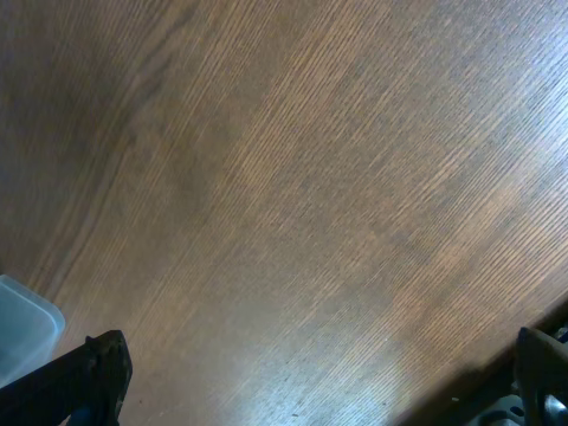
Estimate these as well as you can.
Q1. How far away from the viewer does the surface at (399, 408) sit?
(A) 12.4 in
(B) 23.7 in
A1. (A) 12.4 in

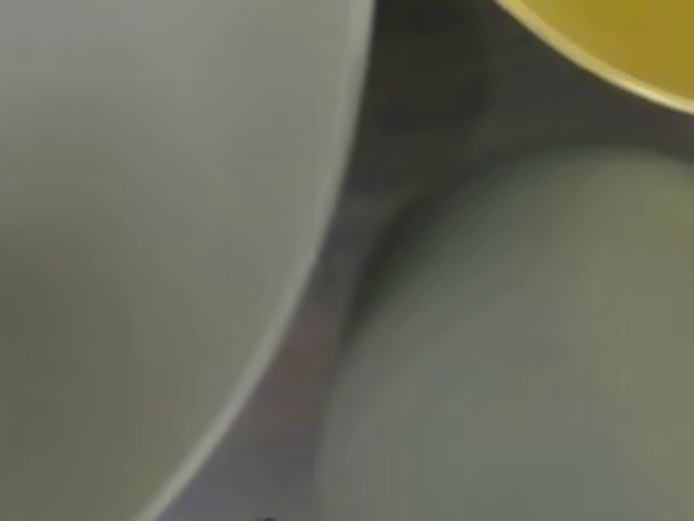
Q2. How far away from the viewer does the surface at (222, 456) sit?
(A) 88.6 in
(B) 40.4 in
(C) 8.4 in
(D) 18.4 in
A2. (C) 8.4 in

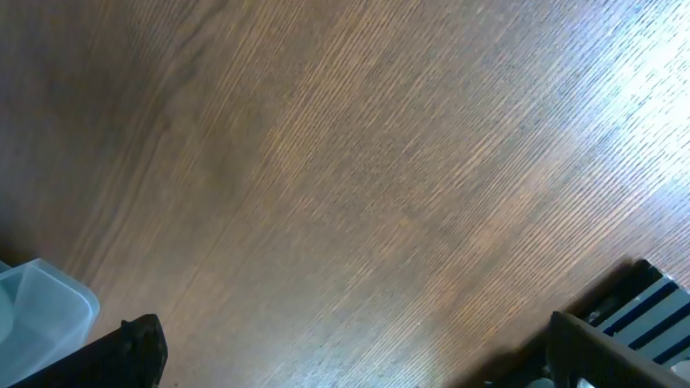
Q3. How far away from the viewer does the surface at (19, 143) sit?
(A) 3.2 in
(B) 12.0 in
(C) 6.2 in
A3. (B) 12.0 in

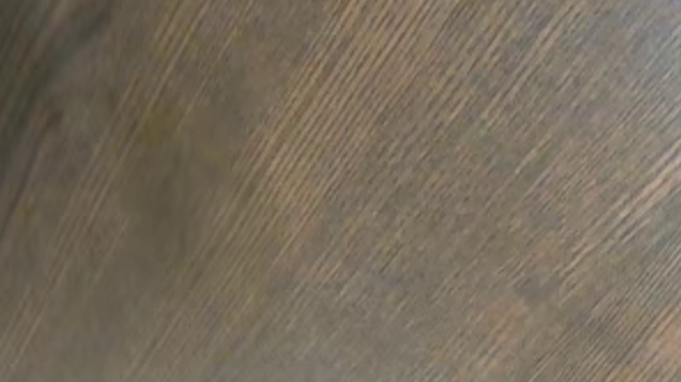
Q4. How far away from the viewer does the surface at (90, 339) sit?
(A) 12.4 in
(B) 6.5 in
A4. (A) 12.4 in

